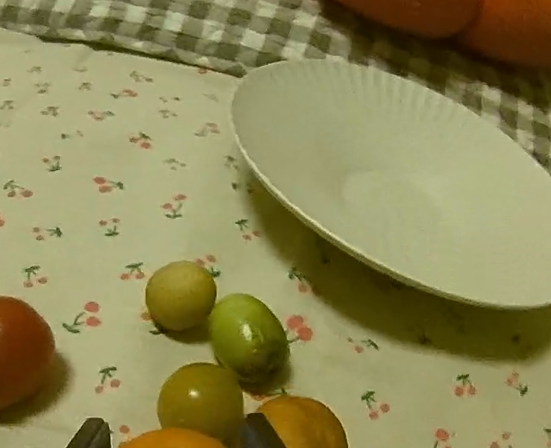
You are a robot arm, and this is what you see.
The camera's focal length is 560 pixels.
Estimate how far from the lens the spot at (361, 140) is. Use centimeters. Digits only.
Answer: 34.8
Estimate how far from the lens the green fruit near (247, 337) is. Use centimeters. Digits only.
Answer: 19.8
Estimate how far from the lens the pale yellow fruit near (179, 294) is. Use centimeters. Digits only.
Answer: 20.7
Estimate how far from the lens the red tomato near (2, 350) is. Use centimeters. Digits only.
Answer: 16.2
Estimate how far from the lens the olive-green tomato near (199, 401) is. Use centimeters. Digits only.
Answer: 15.8
